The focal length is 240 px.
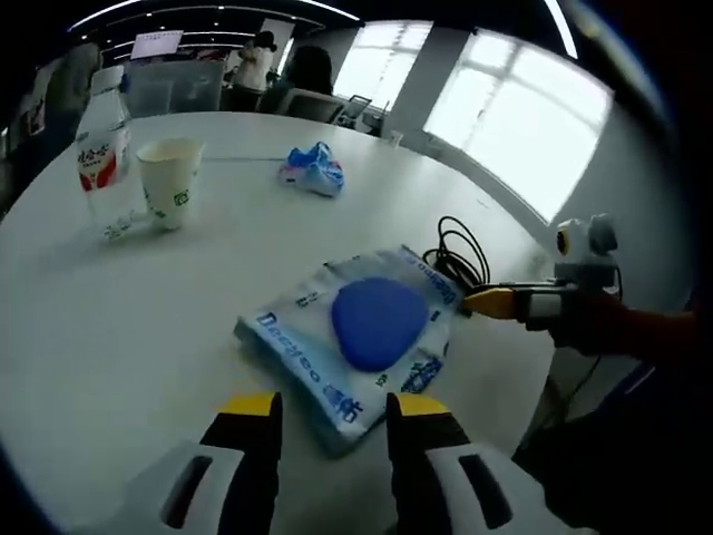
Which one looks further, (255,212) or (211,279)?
(255,212)

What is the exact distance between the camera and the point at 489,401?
18.3 cm

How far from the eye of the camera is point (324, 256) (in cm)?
24.6

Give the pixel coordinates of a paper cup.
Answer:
(167, 178)

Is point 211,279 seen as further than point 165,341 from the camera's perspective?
Yes

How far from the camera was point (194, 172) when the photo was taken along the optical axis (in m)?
0.173

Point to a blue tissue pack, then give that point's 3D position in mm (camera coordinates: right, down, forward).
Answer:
[312, 169], at (-48, -173, 328)

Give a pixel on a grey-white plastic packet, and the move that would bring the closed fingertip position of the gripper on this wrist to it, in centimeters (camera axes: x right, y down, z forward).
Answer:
(303, 317), offset (-2.7, -2.6, 4.7)

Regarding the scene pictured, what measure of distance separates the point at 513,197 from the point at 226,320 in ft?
8.134

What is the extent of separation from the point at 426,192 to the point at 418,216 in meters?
0.191

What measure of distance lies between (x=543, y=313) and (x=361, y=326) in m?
0.169

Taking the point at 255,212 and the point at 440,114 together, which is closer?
the point at 255,212

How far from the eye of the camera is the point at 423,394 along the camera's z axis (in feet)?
0.564

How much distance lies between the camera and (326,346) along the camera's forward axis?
164 millimetres

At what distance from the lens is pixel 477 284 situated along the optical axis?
1.048 feet

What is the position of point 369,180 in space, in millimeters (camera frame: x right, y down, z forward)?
(53, -218, 462)

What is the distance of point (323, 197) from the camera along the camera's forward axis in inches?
13.28

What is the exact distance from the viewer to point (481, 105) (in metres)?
1.729

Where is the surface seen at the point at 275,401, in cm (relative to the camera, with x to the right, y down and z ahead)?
(-2.9, 5.0, 8.9)

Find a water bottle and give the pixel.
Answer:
[103,156]

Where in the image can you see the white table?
(134, 301)

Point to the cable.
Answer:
[462, 262]

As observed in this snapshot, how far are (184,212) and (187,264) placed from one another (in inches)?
2.30
